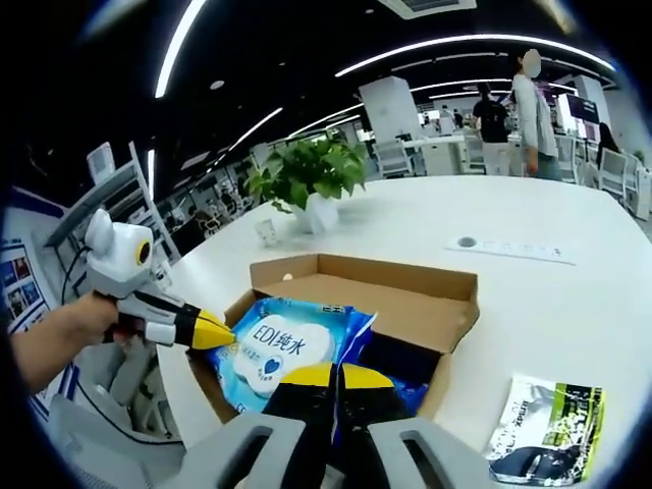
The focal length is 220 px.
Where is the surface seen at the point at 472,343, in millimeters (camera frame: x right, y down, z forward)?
(169, 101, 213)

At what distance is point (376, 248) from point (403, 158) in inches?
114.22

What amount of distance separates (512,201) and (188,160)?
619.9 cm

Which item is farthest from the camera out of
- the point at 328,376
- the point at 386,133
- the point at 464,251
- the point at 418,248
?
the point at 386,133

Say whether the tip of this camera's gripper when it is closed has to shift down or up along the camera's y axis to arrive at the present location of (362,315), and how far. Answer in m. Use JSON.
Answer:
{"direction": "up", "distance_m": 0.020}

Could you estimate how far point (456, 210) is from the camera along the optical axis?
51.8cm

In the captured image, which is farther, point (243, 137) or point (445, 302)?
point (243, 137)

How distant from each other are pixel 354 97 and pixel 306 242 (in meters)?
5.840

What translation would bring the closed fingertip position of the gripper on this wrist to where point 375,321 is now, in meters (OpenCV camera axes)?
(0.028, 0.003, 0.075)

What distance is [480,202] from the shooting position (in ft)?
1.693

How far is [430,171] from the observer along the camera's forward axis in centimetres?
267.4

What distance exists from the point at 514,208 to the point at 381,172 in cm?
294.1

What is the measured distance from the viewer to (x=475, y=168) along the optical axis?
7.404ft

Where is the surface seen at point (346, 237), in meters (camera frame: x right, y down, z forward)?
(0.032, -0.066, 0.588)

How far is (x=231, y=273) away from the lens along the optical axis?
658mm

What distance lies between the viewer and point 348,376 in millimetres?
88

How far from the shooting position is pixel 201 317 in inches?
7.35

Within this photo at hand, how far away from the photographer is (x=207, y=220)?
449.1cm

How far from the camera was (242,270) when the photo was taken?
0.647m

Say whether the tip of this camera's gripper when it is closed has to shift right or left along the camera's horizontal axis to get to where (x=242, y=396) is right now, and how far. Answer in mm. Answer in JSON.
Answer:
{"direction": "left", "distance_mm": 86}

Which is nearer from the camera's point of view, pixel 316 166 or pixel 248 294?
pixel 248 294

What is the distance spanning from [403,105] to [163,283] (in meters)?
5.688

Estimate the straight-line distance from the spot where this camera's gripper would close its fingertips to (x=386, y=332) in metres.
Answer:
0.061

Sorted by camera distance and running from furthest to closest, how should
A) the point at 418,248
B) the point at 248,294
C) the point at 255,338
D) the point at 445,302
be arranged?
the point at 418,248
the point at 248,294
the point at 445,302
the point at 255,338

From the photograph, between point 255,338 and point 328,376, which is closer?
point 328,376

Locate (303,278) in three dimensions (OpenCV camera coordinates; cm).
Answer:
(-5.9, 3.1, 38.9)

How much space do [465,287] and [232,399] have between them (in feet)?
0.976
